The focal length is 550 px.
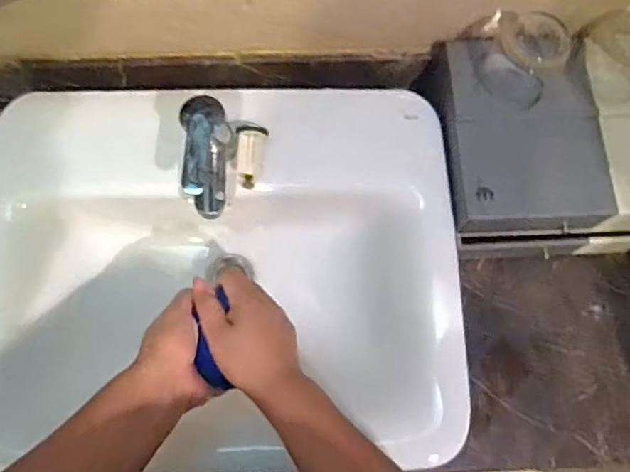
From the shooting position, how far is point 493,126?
0.63 m

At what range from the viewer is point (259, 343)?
474 mm

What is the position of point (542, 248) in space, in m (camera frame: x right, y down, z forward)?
(0.286, 0.016, 0.693)

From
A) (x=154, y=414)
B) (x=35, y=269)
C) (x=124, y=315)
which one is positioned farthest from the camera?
(x=124, y=315)

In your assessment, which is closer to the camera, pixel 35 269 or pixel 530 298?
pixel 35 269

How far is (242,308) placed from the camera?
491mm

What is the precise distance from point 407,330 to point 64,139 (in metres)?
0.46

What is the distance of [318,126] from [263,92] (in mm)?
78

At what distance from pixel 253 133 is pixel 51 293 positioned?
0.30 metres

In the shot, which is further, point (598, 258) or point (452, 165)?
point (598, 258)

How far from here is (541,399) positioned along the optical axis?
67.3 centimetres

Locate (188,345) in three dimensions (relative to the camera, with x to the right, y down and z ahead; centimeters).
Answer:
(-10.9, 9.4, 47.7)

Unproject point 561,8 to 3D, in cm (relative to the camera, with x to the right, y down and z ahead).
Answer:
(27.9, -25.8, 62.6)

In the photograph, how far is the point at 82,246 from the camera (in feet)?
2.17

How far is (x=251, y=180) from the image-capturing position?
0.63 m

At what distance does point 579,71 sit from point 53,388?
716mm

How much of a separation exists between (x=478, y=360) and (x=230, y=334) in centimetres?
35.5

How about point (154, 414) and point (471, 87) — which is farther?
point (471, 87)

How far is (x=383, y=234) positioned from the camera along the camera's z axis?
664 mm

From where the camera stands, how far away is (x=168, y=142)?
0.65 m

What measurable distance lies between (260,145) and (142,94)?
0.17m

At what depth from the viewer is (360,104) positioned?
67.4cm

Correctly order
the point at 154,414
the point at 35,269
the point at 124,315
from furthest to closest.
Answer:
the point at 124,315, the point at 35,269, the point at 154,414
